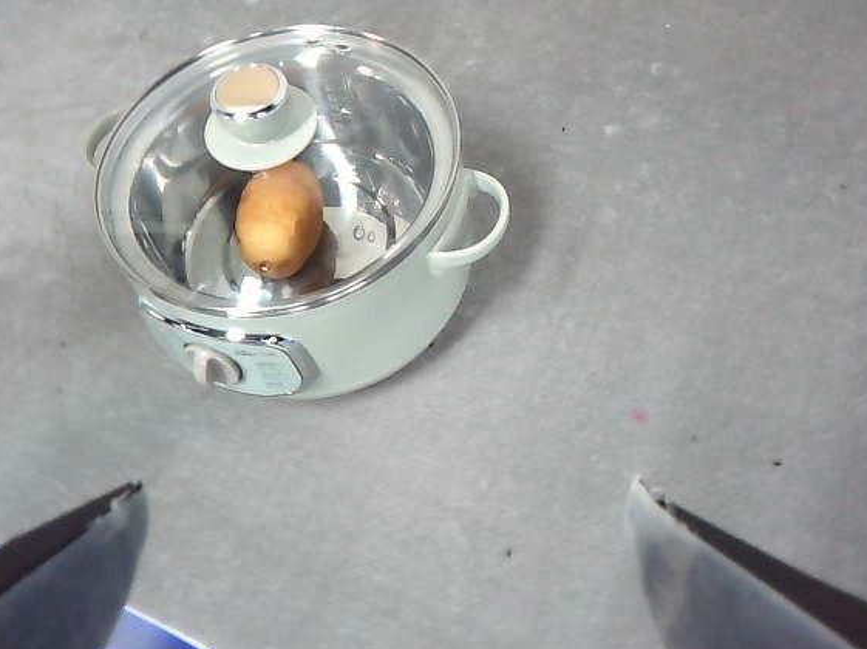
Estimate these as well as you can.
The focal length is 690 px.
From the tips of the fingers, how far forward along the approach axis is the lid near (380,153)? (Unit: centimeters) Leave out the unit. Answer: 43
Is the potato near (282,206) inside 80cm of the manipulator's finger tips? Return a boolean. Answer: true
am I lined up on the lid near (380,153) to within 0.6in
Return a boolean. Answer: false
